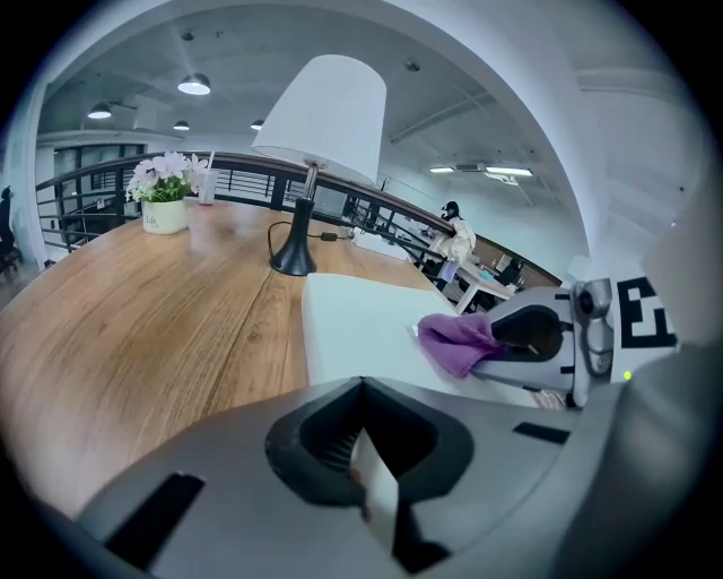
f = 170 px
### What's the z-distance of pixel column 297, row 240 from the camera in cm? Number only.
30.7

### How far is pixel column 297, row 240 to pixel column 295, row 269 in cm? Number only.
5.6

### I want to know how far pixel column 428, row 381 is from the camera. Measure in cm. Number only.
13.3

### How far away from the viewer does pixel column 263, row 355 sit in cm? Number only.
16.1

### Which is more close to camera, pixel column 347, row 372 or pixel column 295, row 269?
pixel column 347, row 372

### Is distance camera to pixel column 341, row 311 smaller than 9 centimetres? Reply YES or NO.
NO

